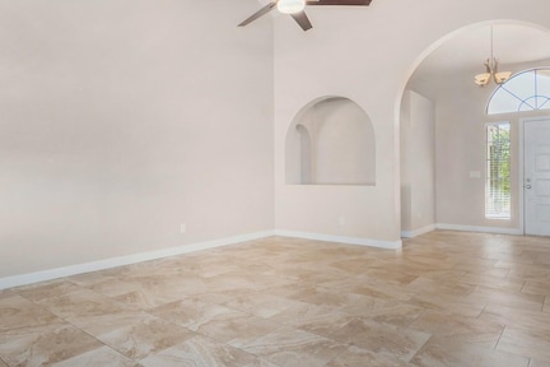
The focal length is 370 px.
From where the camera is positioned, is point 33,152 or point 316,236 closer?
point 33,152

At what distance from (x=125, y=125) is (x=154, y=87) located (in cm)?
69

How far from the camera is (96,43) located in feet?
13.5

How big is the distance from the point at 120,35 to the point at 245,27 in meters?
2.30

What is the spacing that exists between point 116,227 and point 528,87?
745 centimetres

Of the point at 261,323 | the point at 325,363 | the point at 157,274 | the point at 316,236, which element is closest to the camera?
the point at 325,363

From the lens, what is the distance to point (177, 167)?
198 inches

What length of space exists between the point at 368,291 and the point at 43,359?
269 cm

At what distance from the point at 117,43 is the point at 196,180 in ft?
6.86

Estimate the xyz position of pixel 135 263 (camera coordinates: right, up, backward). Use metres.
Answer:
(-1.77, -1.00, -4.54)

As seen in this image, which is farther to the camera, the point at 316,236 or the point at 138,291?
the point at 316,236

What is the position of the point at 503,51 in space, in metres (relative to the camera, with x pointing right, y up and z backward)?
(3.79, 2.23, -6.62)

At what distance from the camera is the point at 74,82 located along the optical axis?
3.93 m

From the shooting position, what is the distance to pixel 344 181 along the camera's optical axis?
737 centimetres

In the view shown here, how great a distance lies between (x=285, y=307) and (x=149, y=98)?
3.14 m

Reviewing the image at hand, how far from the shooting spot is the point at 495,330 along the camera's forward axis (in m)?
2.81

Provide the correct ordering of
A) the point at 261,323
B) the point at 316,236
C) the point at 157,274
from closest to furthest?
the point at 261,323 → the point at 157,274 → the point at 316,236

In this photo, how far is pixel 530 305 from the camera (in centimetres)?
336

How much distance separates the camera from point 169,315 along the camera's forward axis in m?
2.93

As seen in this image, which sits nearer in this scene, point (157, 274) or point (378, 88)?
point (157, 274)

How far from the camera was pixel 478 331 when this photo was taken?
278 cm

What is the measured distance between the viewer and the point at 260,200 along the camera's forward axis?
21.0 feet

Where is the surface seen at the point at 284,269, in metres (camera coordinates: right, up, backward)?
(0.09, -0.99, -4.39)
